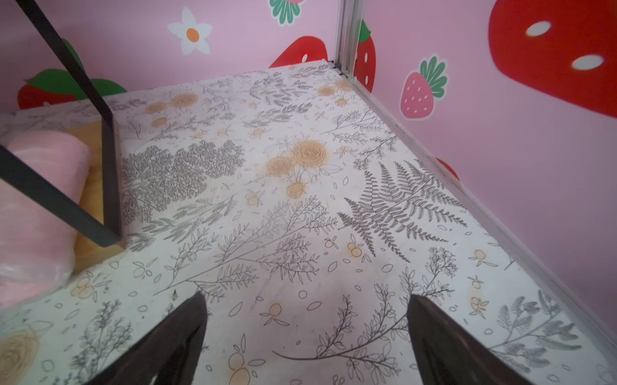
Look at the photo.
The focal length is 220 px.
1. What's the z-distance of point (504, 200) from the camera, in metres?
The camera is 0.224m from point (504, 200).
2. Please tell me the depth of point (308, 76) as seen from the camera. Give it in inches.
The camera is 15.9in from point (308, 76).
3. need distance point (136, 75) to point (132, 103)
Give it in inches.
Around 2.3in, point to point.
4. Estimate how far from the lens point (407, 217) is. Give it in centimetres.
Point (407, 217) sits about 21.7cm away.
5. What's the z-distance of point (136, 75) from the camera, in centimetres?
It's 36.1cm away.
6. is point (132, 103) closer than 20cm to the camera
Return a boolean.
false
